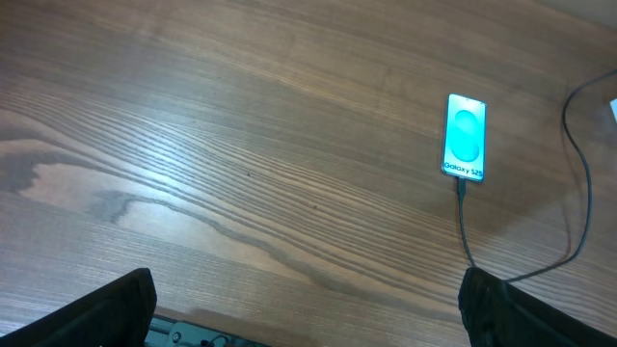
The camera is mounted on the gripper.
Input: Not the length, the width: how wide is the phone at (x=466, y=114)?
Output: 6.7 centimeters
